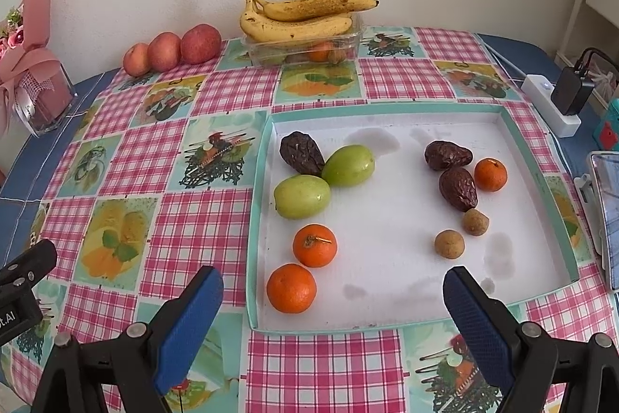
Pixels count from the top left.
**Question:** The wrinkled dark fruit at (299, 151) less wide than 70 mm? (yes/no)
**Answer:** Yes

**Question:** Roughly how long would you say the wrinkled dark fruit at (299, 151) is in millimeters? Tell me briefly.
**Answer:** Looks like 50 mm.

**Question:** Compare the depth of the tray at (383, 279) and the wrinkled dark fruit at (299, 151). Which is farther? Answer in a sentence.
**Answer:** The wrinkled dark fruit is the more distant one.

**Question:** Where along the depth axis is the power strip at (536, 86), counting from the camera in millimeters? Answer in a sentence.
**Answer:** The power strip at (536, 86) sits about 342 mm away.

